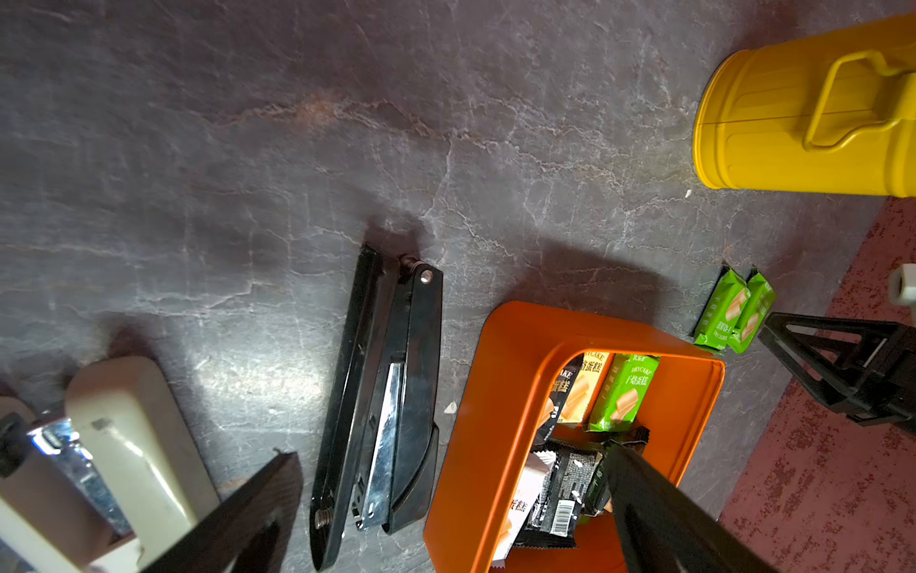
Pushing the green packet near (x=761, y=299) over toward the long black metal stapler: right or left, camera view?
left

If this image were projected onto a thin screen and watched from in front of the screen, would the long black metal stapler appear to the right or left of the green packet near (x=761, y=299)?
left

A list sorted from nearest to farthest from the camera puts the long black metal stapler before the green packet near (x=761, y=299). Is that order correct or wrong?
correct

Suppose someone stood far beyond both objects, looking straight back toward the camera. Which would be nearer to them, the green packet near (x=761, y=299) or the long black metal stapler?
the green packet

